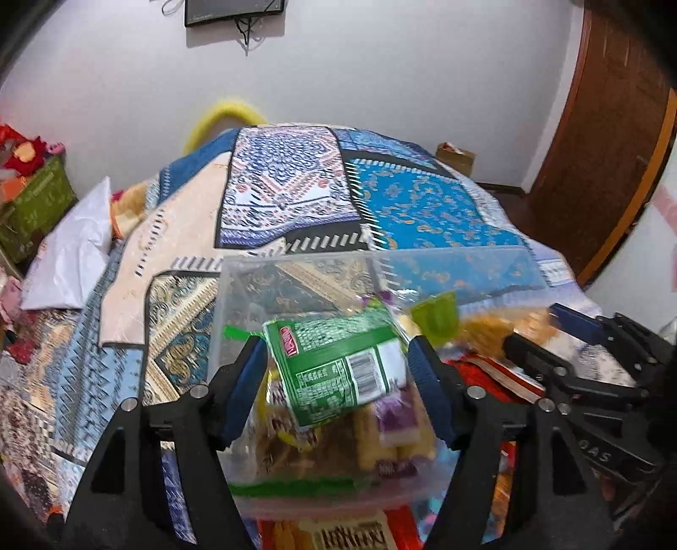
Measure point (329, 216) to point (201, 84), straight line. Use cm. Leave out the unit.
104.5
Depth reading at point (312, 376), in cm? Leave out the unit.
11.3
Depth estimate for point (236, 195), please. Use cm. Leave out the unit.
29.4
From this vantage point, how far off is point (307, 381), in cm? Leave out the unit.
11.3
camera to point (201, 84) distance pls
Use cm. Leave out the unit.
76.9
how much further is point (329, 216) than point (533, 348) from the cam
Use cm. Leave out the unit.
17.7
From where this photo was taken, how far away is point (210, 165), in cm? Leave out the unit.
33.6
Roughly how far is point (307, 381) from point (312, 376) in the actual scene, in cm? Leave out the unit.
0.3
